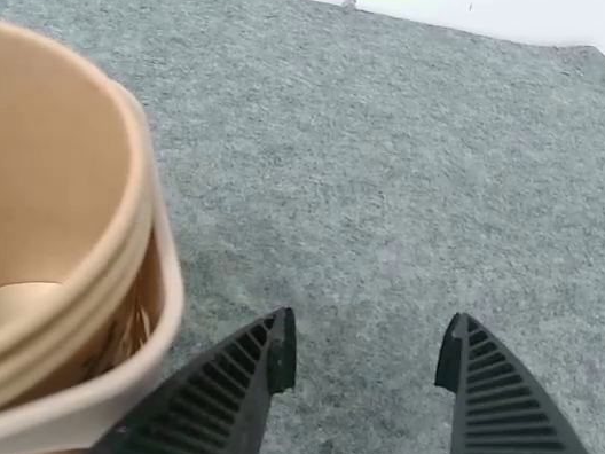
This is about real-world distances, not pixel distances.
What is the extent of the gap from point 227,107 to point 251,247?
0.101 meters

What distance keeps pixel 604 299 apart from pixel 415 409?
0.435 ft

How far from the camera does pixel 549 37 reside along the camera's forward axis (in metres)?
0.451

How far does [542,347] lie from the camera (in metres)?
0.244

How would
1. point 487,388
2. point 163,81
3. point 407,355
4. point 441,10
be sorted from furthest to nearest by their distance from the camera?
point 441,10, point 163,81, point 407,355, point 487,388

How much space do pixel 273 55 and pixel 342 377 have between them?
22.0 cm

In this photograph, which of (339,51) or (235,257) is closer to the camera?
(235,257)

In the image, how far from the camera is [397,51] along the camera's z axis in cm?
37.3

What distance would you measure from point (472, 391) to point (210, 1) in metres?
0.348

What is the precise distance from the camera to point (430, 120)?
1.084ft

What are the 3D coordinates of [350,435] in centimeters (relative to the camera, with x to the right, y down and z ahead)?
(1.8, 8.0, 20.0)

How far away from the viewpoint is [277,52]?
346mm

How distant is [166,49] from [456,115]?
19.1 cm

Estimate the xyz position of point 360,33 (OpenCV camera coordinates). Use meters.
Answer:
(0.042, -0.141, 0.377)

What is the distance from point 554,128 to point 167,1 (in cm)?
28.2

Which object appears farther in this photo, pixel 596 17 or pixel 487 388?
pixel 596 17

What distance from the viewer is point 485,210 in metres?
0.292

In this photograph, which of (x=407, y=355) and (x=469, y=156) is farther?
(x=469, y=156)

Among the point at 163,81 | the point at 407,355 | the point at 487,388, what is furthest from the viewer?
the point at 163,81

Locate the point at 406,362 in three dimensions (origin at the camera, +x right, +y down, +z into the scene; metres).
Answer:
(0.045, 0.059, 0.224)

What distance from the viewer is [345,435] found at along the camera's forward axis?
200 millimetres

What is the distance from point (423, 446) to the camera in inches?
8.02

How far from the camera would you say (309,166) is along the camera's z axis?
0.932 feet
